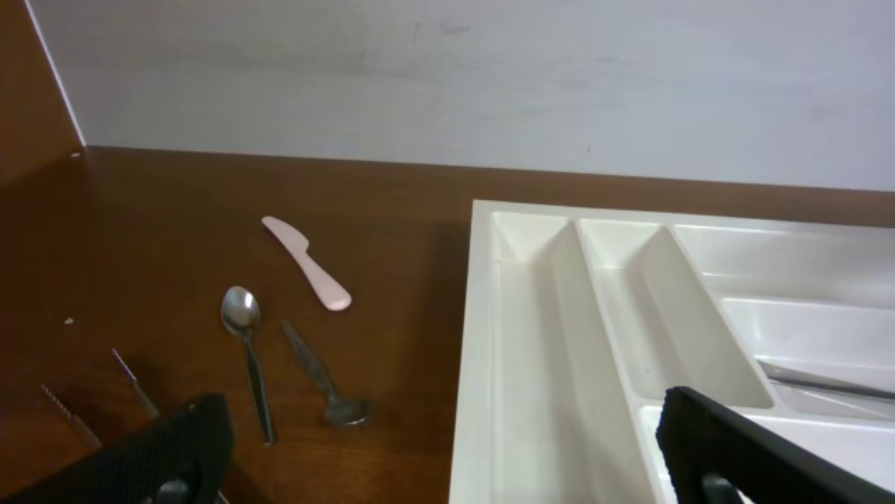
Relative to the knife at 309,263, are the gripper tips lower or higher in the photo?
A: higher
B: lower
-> B
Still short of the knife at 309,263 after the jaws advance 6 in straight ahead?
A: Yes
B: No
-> A
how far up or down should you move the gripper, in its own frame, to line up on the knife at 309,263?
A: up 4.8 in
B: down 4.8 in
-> B
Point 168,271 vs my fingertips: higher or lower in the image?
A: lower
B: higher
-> B
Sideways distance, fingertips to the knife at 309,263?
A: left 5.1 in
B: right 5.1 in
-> A
